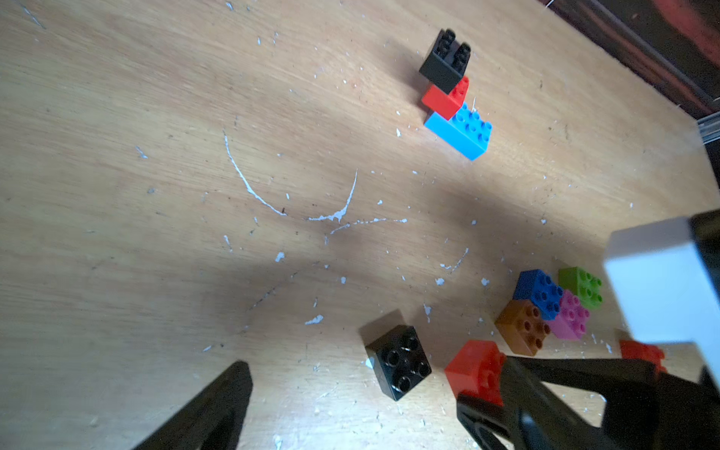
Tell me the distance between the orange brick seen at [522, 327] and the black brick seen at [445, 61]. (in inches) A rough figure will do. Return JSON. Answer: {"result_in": 8}
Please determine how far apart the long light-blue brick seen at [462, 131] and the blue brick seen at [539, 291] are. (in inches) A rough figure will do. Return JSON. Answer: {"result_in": 6}
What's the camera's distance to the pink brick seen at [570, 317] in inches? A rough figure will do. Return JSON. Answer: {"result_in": 9}
